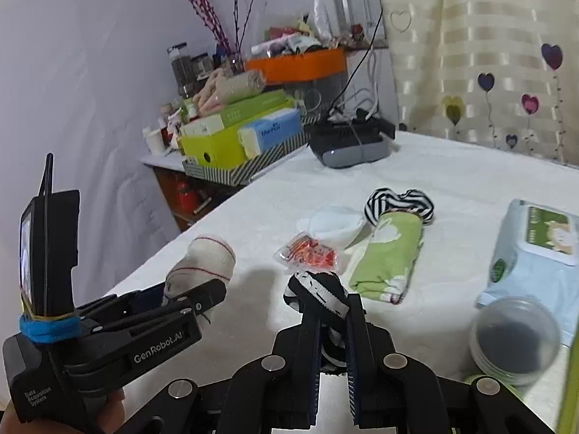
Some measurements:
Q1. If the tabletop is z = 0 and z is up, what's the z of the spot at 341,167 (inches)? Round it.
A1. 0 in

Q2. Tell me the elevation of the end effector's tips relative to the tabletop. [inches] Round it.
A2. 5 in

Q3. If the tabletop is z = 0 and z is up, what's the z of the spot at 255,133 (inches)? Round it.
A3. 3 in

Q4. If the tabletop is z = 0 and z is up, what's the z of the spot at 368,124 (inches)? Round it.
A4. 2 in

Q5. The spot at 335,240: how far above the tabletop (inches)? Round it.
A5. 1 in

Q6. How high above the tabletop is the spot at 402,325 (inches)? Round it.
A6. 0 in

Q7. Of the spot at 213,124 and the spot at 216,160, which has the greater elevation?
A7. The spot at 213,124

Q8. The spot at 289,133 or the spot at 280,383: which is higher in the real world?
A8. The spot at 280,383

